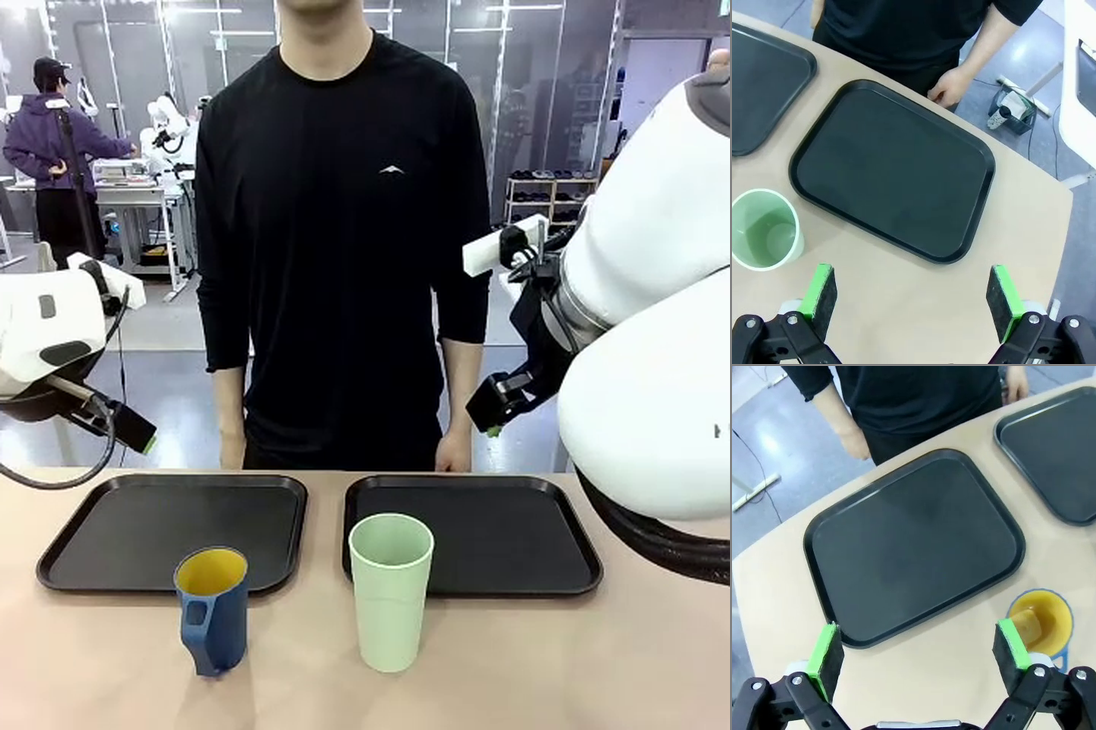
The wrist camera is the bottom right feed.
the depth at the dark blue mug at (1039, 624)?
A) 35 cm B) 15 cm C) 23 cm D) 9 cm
A
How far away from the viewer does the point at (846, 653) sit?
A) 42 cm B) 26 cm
A
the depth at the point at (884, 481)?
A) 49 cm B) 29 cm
A
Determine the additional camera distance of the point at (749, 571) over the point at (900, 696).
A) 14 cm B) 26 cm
A
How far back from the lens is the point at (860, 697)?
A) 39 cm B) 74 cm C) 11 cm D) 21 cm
A
